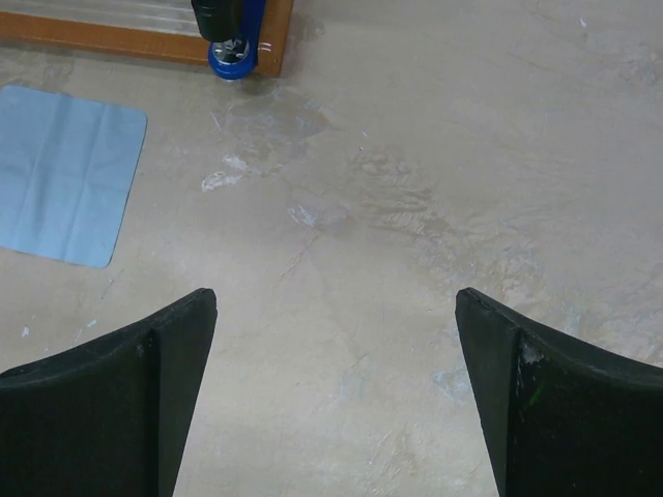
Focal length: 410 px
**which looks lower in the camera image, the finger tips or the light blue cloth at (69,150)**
the finger tips

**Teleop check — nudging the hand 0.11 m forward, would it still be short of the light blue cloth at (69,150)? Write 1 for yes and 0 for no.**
1

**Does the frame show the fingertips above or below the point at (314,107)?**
below

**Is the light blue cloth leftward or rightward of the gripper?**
left

